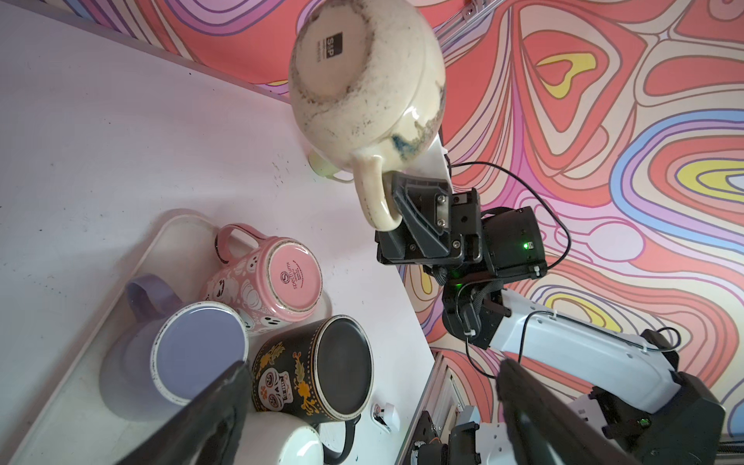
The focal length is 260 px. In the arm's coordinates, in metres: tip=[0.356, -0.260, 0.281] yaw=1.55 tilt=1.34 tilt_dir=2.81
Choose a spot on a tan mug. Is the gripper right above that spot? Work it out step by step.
Tan mug: at (368, 80)
Spot straight below the gripper: (111, 435)
Offset right in the image ~ -0.043 m (measured in the arm's xy plane; from this camera angle, the point appears right of the landing spot)
Offset up in the image ~ 0.114 m
Image right, in the arm's axes = (cos(yaw), sin(yaw)) = (cos(1.55), sin(1.55)) = (0.021, 1.000)
Image up, in the arm's axes = (-sin(yaw), cos(yaw)) = (-1.000, 0.021)
Move = offset right * image right + offset up * image up = -0.043 * (0.021, 1.000) + 0.114 * (-1.000, 0.021) = (-0.115, -0.041) m
New position = tip + move = (0.356, -0.260) + (-0.115, -0.041) = (0.241, -0.301) m
Distance to move = sqrt((-0.115)**2 + (-0.041)**2) = 0.122 m
Lined up (within 0.02 m)? 0.122 >= 0.02, so no
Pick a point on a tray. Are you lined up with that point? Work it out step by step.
Tray: at (76, 433)
Spot straight below the gripper: (111, 435)
Offset right in the image ~ -0.022 m
Offset up in the image ~ 0.000 m
Image right, in the arm's axes = (cos(yaw), sin(yaw)) = (cos(1.55), sin(1.55)) = (0.021, 1.000)
Image up, in the arm's axes = (-sin(yaw), cos(yaw)) = (-1.000, 0.021)
Move = offset right * image right + offset up * image up = -0.022 * (0.021, 1.000) + 0.000 * (-1.000, 0.021) = (0.000, -0.022) m
New position = tip + move = (0.356, -0.260) + (0.000, -0.022) = (0.356, -0.282) m
Distance to move = sqrt(0.000**2 + (-0.022)**2) = 0.022 m
Lined up (within 0.02 m)? 0.022 >= 0.02, so no
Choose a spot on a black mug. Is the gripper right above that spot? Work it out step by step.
Black mug: at (314, 370)
Spot straight below the gripper: (111, 435)
Offset right in the image ~ 0.108 m
Offset up in the image ~ 0.048 m
Image right, in the arm's axes = (cos(yaw), sin(yaw)) = (cos(1.55), sin(1.55)) = (0.021, 1.000)
Image up, in the arm's axes = (-sin(yaw), cos(yaw)) = (-1.000, 0.021)
Move = offset right * image right + offset up * image up = 0.108 * (0.021, 1.000) + 0.048 * (-1.000, 0.021) = (-0.046, 0.109) m
New position = tip + move = (0.356, -0.260) + (-0.046, 0.109) = (0.310, -0.151) m
Distance to move = sqrt((-0.046)**2 + 0.109**2) = 0.118 m
Lined up (within 0.02 m)? 0.118 >= 0.02, so no
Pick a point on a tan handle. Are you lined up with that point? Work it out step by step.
Tan handle: at (383, 217)
Spot straight below the gripper: (111, 435)
Offset right in the image ~ 0.017 m
Offset up in the image ~ 0.090 m
Image right, in the arm's axes = (cos(yaw), sin(yaw)) = (cos(1.55), sin(1.55)) = (0.021, 1.000)
Image up, in the arm's axes = (-sin(yaw), cos(yaw)) = (-1.000, 0.021)
Move = offset right * image right + offset up * image up = 0.017 * (0.021, 1.000) + 0.090 * (-1.000, 0.021) = (-0.090, 0.019) m
New position = tip + move = (0.356, -0.260) + (-0.090, 0.019) = (0.266, -0.241) m
Distance to move = sqrt((-0.090)**2 + 0.019**2) = 0.092 m
Lined up (within 0.02 m)? 0.092 >= 0.02, so no
